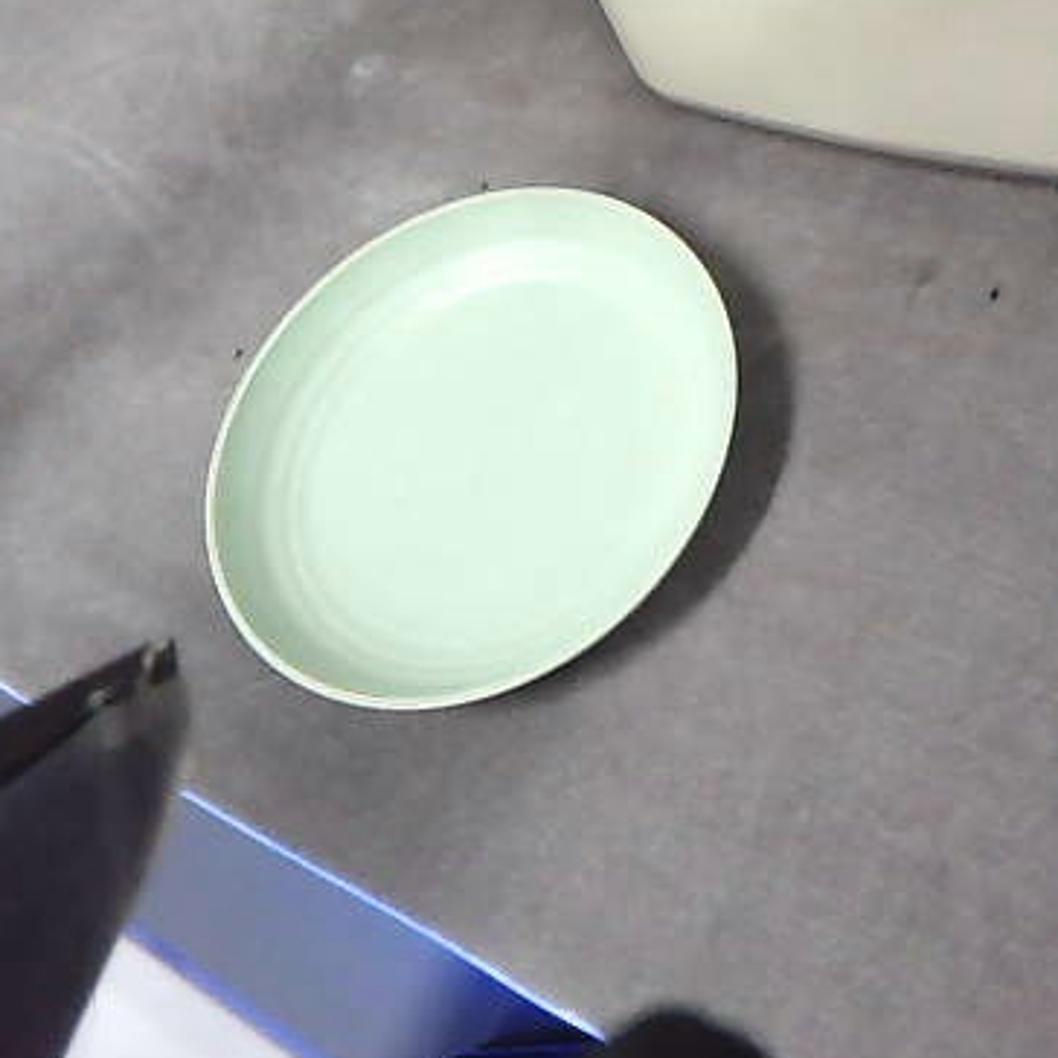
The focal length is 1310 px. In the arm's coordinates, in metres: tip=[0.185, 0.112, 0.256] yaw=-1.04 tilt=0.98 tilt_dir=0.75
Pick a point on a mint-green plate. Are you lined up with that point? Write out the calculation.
Mint-green plate: at (469, 449)
Going straight down, the gripper lands at: (939, 1033)
Error right in the picture ≈ -0.141 m
Error up in the picture ≈ 0.193 m
Picture right, in the arm's axes = (cos(yaw), sin(yaw)) = (cos(-1.04), sin(-1.04)) = (0.506, -0.862)
Picture up, in the arm's axes = (-sin(yaw), cos(yaw)) = (0.862, 0.506)
Move = error right · picture right + error up · picture up = -0.141 · (0.506, -0.862) + 0.193 · (0.862, 0.506) = (0.095, 0.219) m
Goal = tip + move = (0.185, 0.112) + (0.095, 0.219) = (0.280, 0.331) m
Length of the move = √(0.095² + 0.219²) = 0.239 m
Lined up (within 0.02 m)? 0.239 ≥ 0.02, so no
